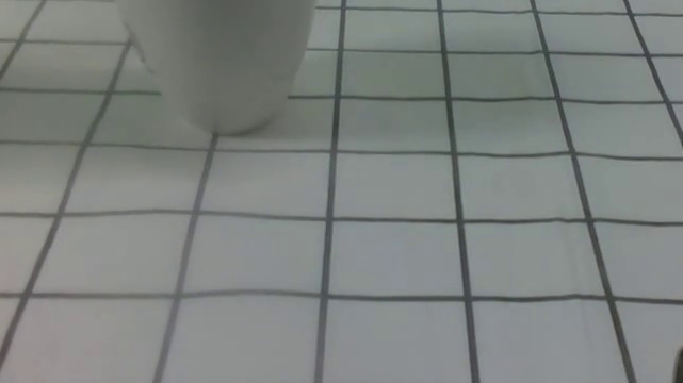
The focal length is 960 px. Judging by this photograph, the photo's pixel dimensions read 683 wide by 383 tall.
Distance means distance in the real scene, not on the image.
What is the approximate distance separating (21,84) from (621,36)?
0.274m

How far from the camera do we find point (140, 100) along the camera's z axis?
41.8cm

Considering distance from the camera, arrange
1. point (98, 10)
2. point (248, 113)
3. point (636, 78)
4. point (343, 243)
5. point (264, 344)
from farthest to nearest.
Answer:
point (98, 10) > point (636, 78) > point (248, 113) > point (343, 243) > point (264, 344)

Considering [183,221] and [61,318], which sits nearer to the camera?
[61,318]

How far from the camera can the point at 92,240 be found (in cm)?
35.3

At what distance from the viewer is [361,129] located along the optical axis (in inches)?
15.86

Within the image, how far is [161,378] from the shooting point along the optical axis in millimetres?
306

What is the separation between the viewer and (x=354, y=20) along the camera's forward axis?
470mm

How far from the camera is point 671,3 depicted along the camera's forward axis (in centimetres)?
48.2

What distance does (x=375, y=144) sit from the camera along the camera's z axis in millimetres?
395

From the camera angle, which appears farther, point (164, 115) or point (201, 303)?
point (164, 115)

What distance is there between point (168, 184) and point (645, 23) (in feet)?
0.812

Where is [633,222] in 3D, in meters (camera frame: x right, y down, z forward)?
(0.110, 0.012, 0.356)

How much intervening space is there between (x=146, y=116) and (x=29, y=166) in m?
0.050

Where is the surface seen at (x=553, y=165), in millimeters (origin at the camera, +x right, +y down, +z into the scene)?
(85, -10, 382)

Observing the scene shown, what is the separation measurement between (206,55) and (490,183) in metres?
0.118

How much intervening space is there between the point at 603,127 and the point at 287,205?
0.461 ft

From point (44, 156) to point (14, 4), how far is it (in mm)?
125

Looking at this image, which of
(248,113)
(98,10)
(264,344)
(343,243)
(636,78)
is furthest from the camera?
(98,10)

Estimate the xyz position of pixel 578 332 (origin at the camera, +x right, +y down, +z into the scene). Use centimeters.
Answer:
(7.8, 4.7, 31.5)

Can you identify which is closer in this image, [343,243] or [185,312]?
[185,312]

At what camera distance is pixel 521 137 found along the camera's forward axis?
39.6cm

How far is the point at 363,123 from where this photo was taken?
0.405 m
